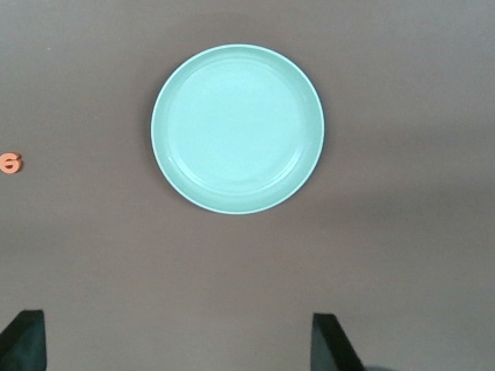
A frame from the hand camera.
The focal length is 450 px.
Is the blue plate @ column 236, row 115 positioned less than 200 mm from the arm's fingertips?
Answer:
nope
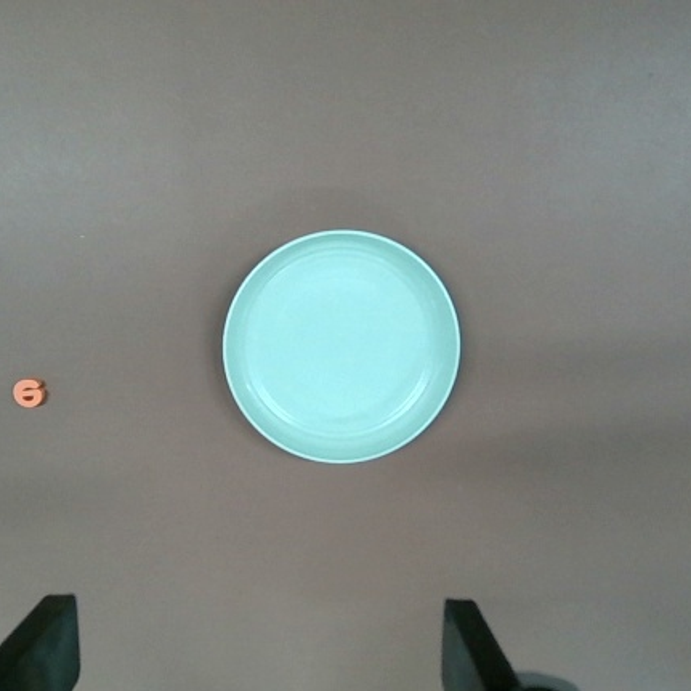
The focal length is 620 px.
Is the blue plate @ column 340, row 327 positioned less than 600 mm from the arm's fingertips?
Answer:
yep
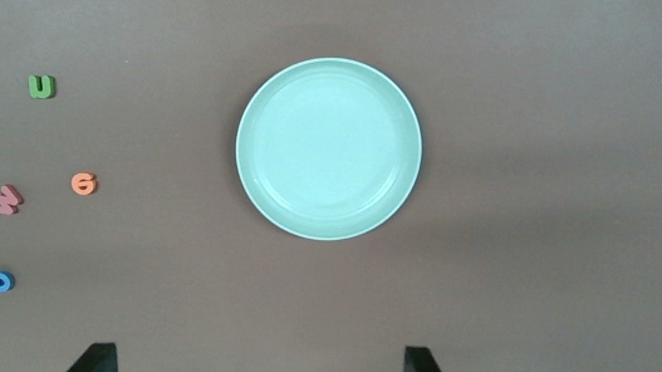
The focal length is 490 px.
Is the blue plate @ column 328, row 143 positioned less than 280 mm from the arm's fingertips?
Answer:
nope
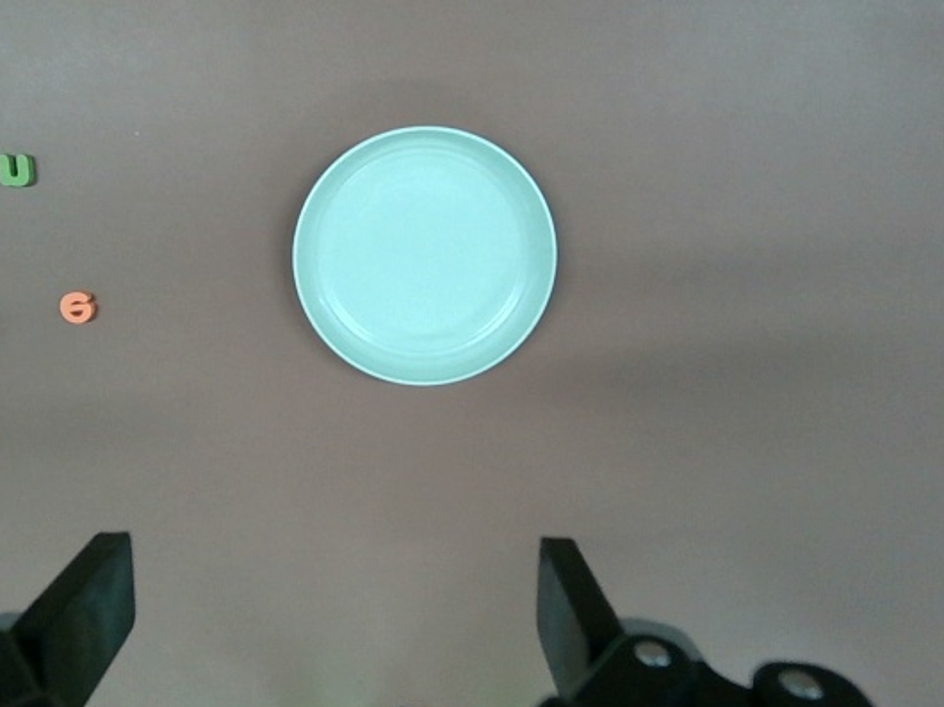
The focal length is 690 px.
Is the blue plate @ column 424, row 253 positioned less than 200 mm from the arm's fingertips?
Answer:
nope
